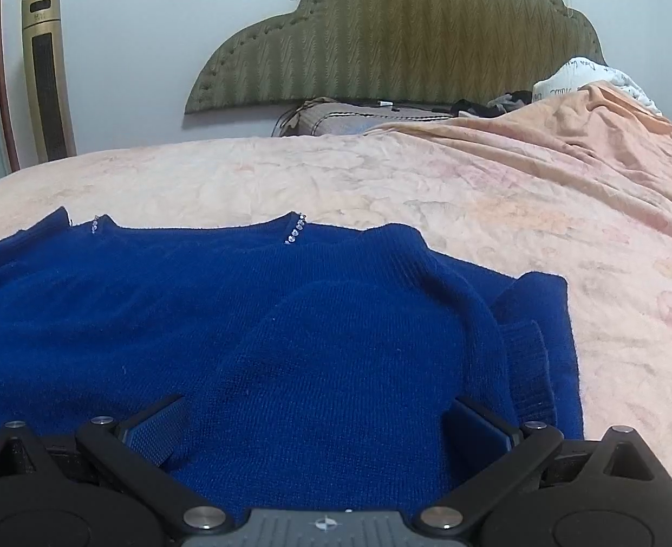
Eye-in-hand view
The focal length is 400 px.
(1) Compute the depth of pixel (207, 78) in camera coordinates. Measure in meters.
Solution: ~1.213 m
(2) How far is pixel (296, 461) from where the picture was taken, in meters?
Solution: ~0.123 m
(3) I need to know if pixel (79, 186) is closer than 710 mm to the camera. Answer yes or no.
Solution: Yes
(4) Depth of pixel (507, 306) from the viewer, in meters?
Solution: ~0.186 m
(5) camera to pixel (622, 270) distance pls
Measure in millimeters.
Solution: ~250 mm
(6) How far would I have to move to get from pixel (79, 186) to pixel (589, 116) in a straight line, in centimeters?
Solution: ~79.2 cm
